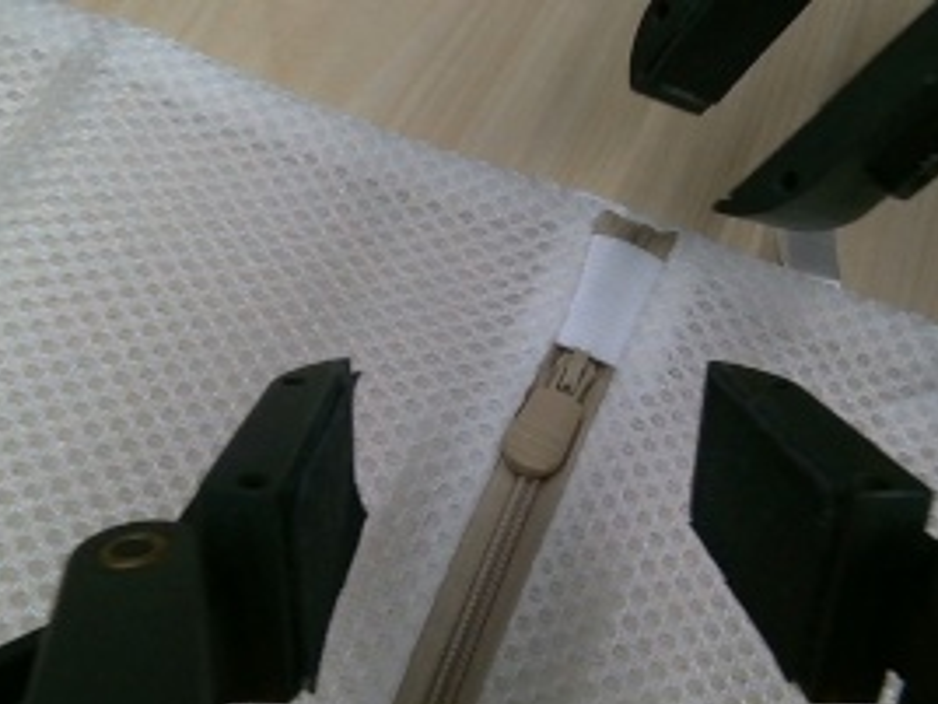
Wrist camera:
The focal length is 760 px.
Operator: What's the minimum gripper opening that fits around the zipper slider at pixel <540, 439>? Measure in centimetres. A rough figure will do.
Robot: 1 centimetre
